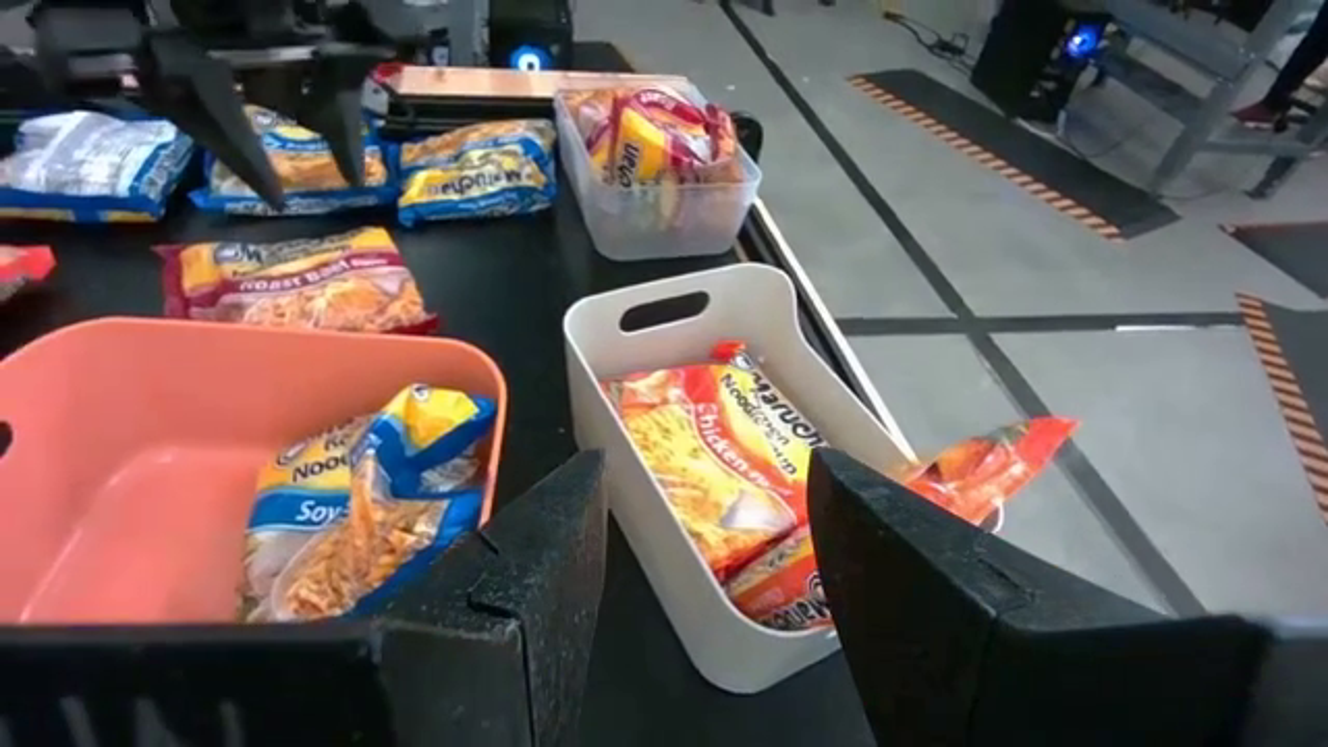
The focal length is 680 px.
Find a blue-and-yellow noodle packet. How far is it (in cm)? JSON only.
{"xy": [478, 169], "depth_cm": 52.0}
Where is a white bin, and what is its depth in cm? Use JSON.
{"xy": [743, 654], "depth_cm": 25.4}
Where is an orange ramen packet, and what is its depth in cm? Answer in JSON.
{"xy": [727, 438], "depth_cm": 34.9}
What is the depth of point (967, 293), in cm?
200.2
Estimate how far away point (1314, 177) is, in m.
2.95
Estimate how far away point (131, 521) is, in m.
0.31
